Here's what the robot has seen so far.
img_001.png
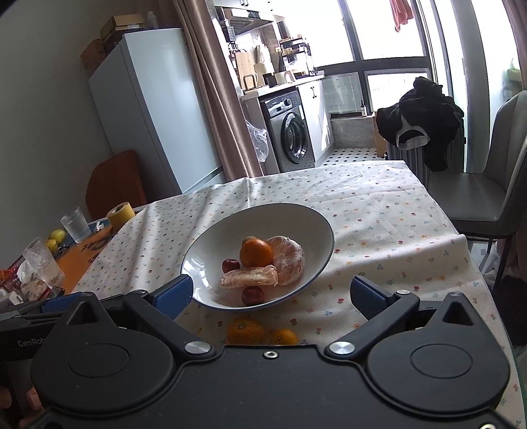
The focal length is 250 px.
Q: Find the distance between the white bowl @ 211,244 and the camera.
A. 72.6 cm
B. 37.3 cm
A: B
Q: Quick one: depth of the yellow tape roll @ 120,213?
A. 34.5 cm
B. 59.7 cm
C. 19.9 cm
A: B
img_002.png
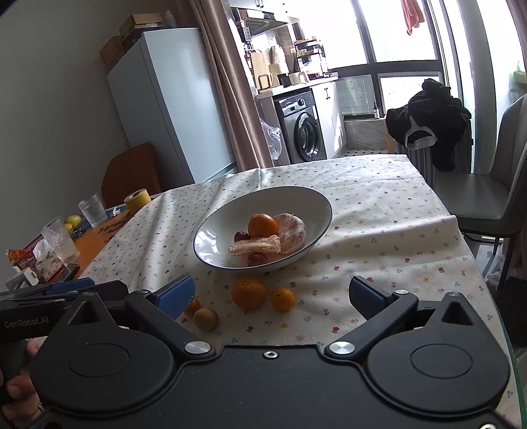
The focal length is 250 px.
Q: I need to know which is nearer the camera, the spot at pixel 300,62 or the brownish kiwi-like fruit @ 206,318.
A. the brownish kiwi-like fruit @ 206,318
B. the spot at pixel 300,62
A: A
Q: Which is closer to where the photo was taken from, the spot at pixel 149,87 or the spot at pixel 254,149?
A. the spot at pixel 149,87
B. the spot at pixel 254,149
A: A
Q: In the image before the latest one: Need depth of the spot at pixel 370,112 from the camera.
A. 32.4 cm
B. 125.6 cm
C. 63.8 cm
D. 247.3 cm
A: D
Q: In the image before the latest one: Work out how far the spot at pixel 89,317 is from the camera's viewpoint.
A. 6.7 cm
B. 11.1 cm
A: A
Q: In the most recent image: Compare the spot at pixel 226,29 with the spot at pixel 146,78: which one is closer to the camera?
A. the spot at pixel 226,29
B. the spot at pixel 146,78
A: B
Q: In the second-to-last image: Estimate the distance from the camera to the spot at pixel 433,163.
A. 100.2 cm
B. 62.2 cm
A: A
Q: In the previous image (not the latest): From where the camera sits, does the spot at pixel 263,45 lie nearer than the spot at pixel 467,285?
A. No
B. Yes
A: A
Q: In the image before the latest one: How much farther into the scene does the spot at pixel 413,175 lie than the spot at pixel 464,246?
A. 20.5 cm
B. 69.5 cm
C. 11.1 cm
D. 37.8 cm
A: A
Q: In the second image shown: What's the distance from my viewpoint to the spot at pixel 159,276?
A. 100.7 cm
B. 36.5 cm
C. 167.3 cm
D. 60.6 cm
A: B
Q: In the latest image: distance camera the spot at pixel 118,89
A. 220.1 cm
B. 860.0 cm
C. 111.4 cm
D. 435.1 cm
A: C
